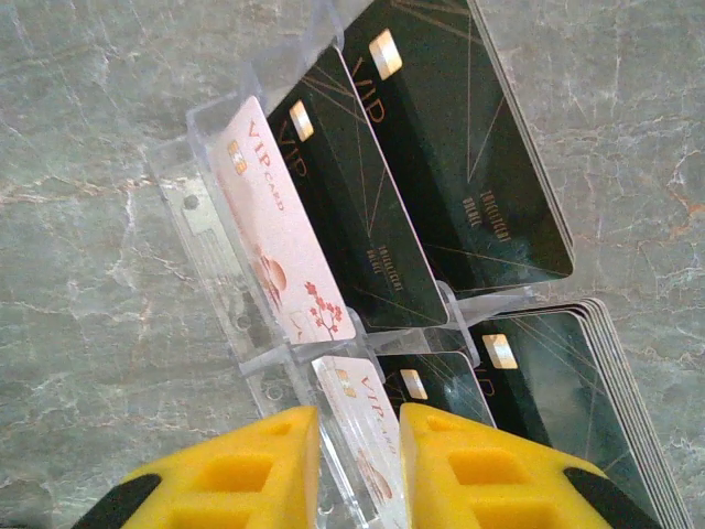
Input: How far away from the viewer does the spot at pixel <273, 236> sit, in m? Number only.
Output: 0.159
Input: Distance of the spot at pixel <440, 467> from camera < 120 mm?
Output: yes
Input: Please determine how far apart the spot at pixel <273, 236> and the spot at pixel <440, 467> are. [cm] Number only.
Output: 11.1
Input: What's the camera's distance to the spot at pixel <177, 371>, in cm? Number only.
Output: 20.1
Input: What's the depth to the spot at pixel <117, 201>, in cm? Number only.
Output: 19.7
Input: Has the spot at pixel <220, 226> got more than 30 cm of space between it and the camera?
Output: no
